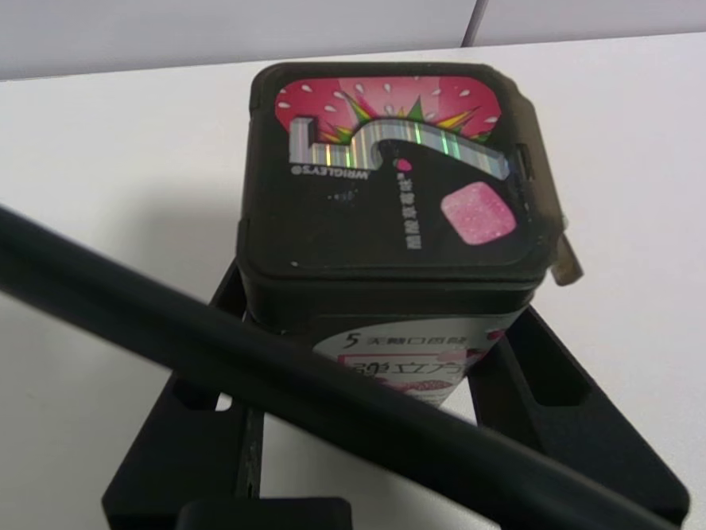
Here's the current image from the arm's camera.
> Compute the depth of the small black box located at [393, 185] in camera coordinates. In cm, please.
It's roughly 9.0 centimetres from the lens.
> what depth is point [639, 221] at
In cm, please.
That's 18.1 centimetres.
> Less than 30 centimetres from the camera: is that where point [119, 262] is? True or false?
true
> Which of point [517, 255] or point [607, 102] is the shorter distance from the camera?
Point [517, 255] is closest.
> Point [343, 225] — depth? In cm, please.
Approximately 8.6 centimetres.
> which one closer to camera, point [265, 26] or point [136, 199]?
Point [136, 199].
